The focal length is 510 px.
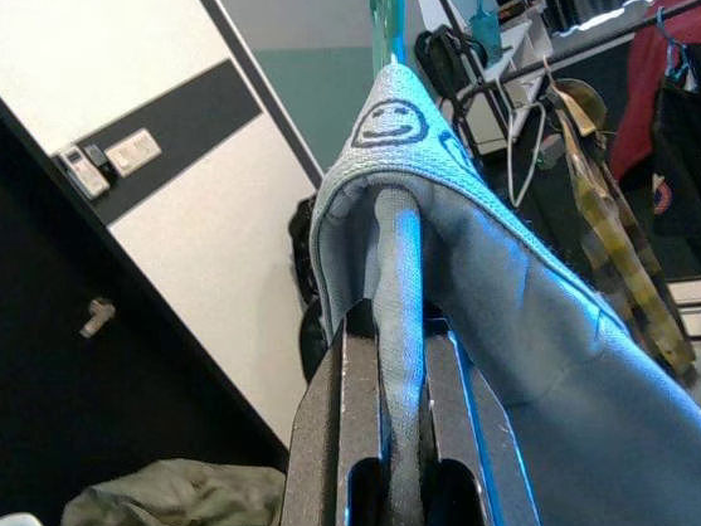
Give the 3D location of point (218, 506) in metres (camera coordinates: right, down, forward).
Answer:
(-0.275, 0.506, 1.068)

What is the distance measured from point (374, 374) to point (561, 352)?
0.047m

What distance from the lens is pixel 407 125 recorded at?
0.109 m

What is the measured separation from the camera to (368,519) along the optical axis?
0.066 meters

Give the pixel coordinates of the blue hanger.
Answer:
(386, 10)

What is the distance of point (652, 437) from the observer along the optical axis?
0.341 ft

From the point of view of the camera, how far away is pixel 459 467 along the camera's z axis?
0.216ft

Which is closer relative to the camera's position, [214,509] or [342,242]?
[342,242]

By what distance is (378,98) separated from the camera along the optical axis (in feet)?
0.401

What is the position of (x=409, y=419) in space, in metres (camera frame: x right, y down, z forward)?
(0.008, 0.023, 0.075)

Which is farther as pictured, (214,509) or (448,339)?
(214,509)

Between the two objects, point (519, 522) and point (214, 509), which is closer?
point (519, 522)

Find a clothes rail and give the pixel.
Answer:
[619,35]

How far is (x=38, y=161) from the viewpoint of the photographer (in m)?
1.174

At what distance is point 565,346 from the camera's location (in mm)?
104

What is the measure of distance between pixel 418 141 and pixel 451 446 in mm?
61

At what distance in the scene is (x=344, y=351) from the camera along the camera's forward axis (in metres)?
0.083

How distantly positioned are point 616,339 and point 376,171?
5.7 centimetres
